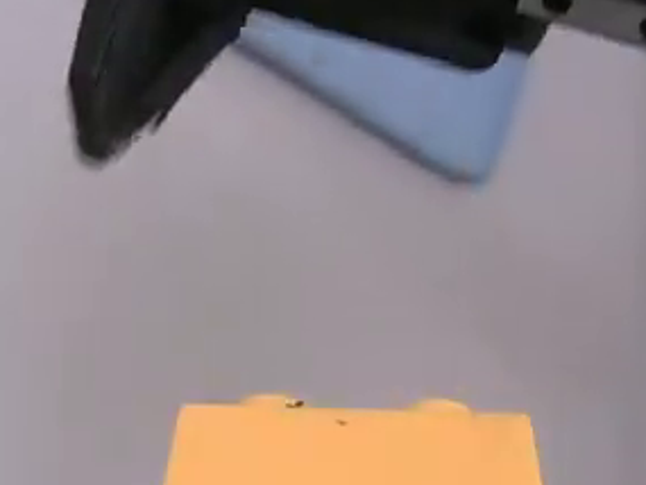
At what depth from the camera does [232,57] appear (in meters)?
0.515

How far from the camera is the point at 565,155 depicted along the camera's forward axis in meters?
0.609

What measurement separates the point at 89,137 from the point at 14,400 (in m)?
0.247

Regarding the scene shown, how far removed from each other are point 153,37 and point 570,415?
39.0 cm

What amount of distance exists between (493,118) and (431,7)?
41.0 centimetres

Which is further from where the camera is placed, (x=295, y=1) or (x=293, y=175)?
(x=293, y=175)

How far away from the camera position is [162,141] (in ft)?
1.485

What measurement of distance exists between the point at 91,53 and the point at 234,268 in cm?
31.1

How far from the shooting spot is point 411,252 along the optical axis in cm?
48.3

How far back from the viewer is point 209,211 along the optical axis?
1.435 feet

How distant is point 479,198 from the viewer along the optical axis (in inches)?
21.20

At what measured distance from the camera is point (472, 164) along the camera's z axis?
54.0cm

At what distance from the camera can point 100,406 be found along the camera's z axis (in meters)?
0.349

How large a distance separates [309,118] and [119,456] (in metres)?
0.242

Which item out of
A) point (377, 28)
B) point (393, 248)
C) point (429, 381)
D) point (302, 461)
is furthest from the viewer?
point (393, 248)

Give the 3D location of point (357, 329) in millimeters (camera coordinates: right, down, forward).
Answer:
(17, 43, 433)

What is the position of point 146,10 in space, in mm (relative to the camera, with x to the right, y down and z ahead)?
(-23, -29, 118)

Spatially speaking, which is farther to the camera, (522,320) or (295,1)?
(522,320)

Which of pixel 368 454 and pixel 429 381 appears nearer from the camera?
pixel 368 454

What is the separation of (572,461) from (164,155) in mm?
258

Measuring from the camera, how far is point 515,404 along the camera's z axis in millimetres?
449

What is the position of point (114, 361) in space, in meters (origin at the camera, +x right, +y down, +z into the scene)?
(-0.086, 0.050, 0.364)

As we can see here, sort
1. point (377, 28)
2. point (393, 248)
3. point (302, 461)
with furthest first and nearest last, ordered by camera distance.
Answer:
point (393, 248), point (377, 28), point (302, 461)
